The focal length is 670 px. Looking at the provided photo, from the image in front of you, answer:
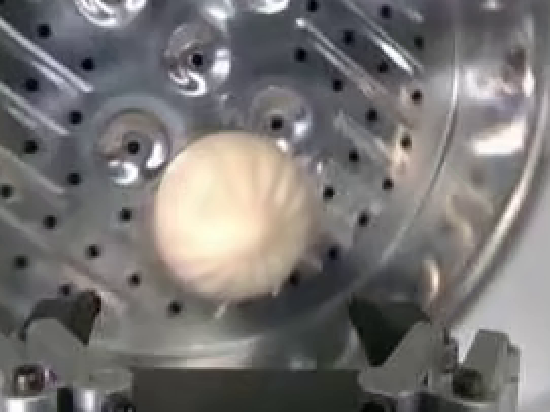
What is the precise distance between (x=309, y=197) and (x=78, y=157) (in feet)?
0.363

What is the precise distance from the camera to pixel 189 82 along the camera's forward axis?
12.73 inches

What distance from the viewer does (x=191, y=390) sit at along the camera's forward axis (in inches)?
6.32

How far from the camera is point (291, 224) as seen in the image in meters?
0.304

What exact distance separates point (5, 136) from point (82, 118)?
37mm

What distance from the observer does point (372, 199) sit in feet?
1.127

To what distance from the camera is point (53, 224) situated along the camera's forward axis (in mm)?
305

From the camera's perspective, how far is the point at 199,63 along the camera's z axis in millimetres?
324

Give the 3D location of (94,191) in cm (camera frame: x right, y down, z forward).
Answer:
(-8.7, -0.7, 31.1)

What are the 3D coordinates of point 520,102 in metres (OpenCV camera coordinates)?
(0.111, -0.048, 0.317)

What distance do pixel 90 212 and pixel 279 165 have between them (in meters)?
0.092

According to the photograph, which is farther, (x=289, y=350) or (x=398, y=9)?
(x=398, y=9)

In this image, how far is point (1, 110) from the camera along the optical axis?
0.956 feet

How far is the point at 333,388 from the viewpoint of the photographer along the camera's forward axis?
0.541 feet

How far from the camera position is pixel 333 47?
1.113 ft

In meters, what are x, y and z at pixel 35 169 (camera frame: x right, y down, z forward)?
(-0.113, -0.017, 0.300)

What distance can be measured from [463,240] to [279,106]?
0.108m

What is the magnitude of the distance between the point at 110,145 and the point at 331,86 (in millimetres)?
116

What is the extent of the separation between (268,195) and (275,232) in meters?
0.017

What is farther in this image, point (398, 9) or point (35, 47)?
point (398, 9)
